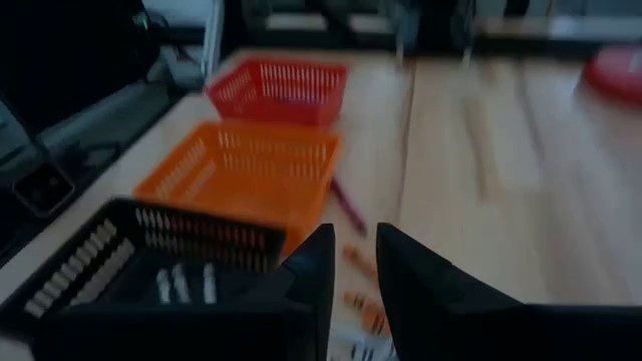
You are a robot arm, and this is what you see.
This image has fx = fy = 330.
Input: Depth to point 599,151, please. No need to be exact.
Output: The camera is 35 cm from point 599,151.
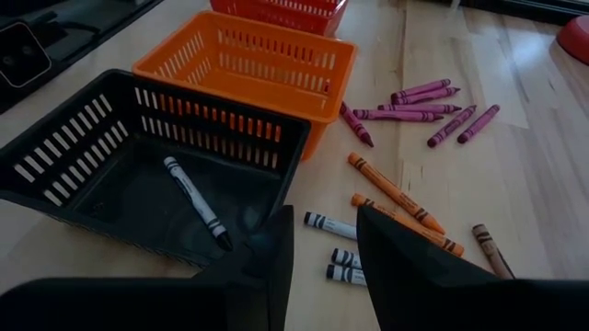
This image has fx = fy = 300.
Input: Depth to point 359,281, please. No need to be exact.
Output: The camera is 18 cm from point 359,281.
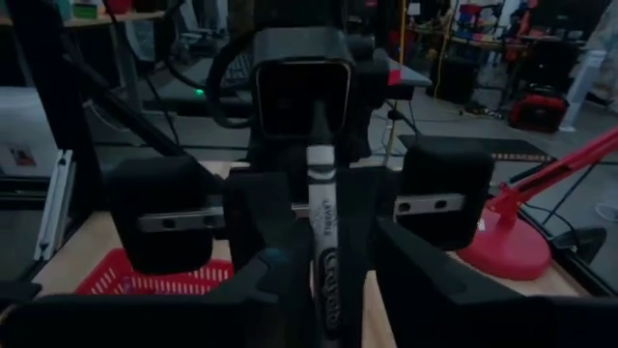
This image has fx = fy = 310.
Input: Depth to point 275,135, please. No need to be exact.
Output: The camera is 16 cm from point 275,135.
